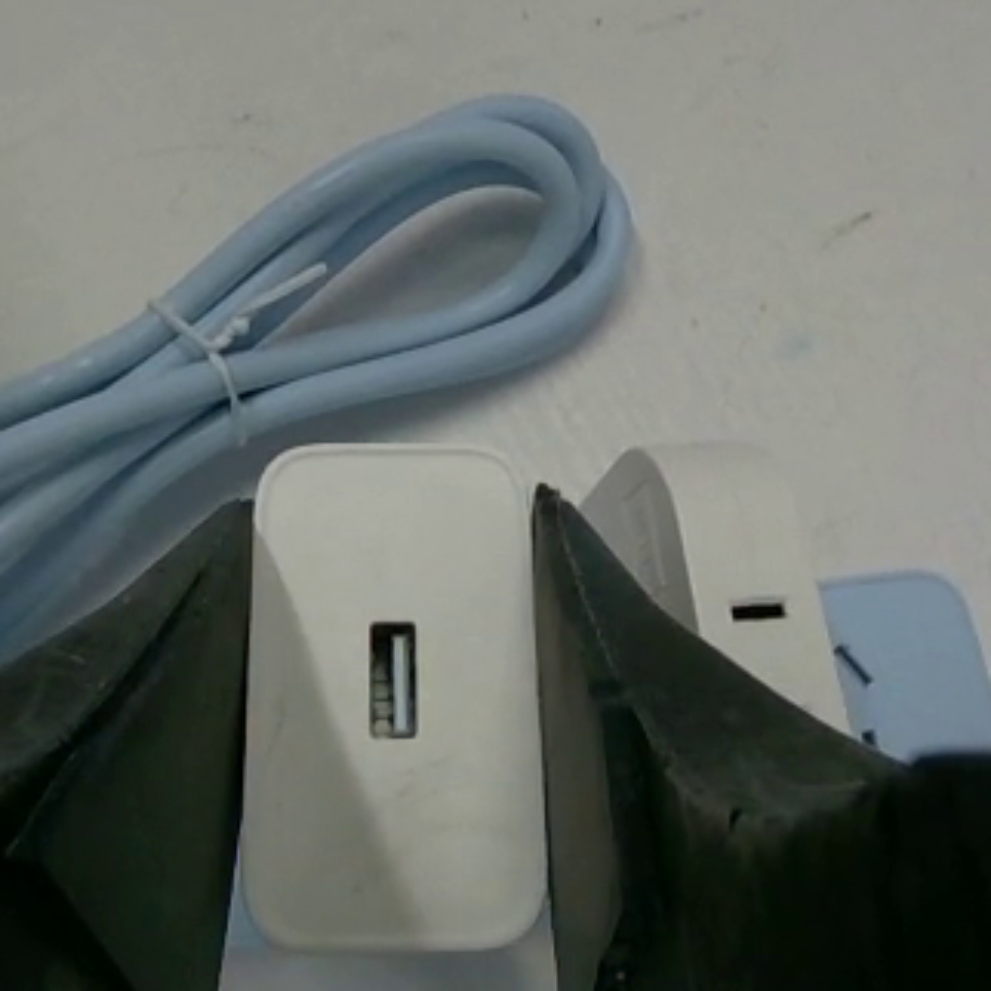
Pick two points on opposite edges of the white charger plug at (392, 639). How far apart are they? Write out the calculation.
Actual size ≈ 5.1 cm
Edges: (392, 447), (392, 949)
Size in pixels = 949 - 447 = 502 px
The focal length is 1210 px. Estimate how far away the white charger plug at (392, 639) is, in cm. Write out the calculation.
Depth = focal length * actual size / size in pixels = 1210 * 5.1 / 502 = 12.3 cm
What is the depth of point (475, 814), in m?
0.122
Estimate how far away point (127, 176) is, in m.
0.253
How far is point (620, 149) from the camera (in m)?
0.264
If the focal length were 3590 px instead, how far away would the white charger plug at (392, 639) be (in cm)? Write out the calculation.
Depth = focal length * actual size / size in pixels = 3590 * 5.1 / 502 = 36.5 cm
